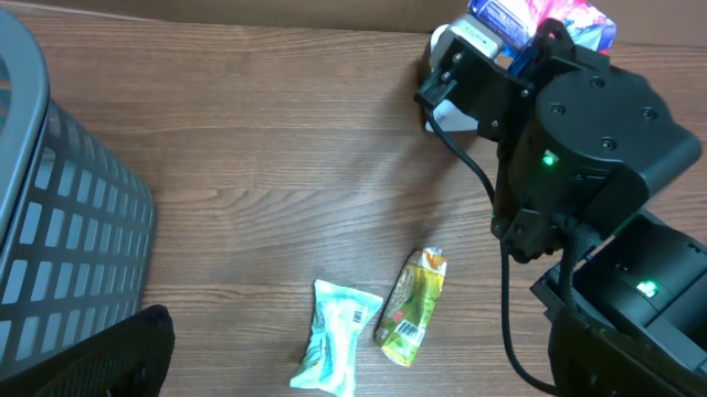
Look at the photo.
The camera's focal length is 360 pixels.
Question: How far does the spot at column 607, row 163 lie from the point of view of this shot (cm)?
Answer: 15.9

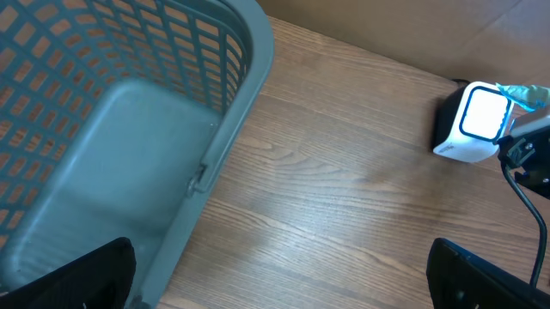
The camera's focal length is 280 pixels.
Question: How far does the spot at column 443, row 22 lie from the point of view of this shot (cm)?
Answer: 44.9

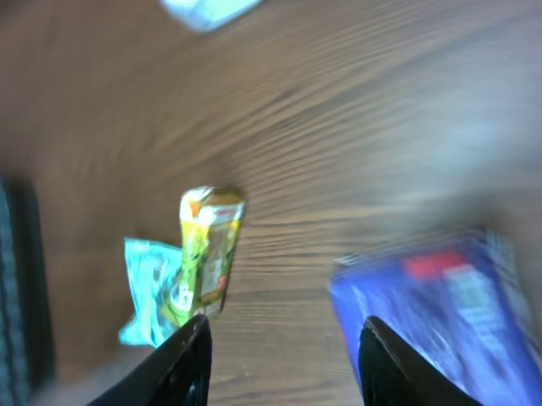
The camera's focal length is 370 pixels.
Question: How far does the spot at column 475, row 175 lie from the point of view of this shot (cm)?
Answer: 27.9

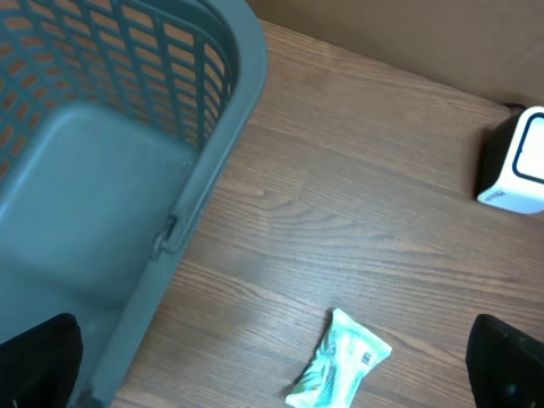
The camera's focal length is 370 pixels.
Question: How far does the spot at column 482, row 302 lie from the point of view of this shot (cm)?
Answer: 49.5

